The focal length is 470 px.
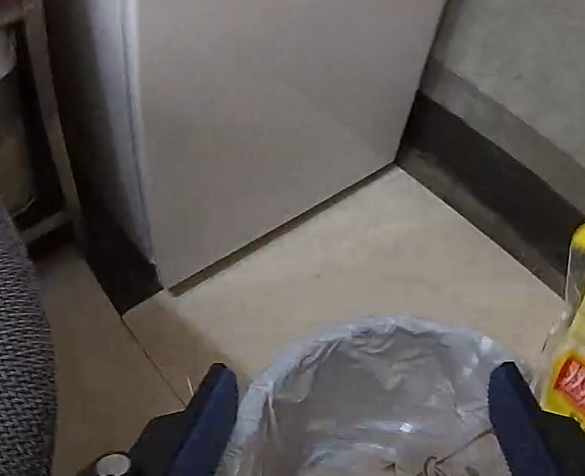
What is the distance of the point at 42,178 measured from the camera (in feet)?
1.951

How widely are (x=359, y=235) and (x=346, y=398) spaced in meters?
0.427

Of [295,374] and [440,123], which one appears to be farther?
[440,123]

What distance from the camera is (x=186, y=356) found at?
0.612 m

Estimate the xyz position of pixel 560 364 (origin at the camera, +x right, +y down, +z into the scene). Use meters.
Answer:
(0.117, 0.056, 0.177)

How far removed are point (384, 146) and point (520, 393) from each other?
0.766 m

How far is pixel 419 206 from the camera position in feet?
2.791

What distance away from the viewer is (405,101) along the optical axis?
2.513ft

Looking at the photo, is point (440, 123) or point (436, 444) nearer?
point (436, 444)

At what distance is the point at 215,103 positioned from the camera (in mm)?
490

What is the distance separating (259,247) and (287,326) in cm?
14.8

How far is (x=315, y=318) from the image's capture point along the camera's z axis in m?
0.670

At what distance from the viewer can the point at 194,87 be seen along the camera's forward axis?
0.455 metres

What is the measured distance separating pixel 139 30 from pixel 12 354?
342 mm

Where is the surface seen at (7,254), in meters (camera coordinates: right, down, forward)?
(-0.092, 0.004, 0.131)

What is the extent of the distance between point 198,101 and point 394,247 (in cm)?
43.9

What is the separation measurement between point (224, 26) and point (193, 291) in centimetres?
38.9

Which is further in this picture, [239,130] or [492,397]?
[239,130]

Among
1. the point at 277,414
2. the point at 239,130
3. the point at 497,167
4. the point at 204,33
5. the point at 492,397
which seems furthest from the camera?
the point at 497,167

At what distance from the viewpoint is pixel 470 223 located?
83.6 cm

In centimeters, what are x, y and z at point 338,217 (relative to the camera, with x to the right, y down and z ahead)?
(8.0, -3.5, 80.7)

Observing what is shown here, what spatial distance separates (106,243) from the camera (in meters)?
0.703

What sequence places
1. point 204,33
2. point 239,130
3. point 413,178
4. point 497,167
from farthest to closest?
point 413,178
point 497,167
point 239,130
point 204,33
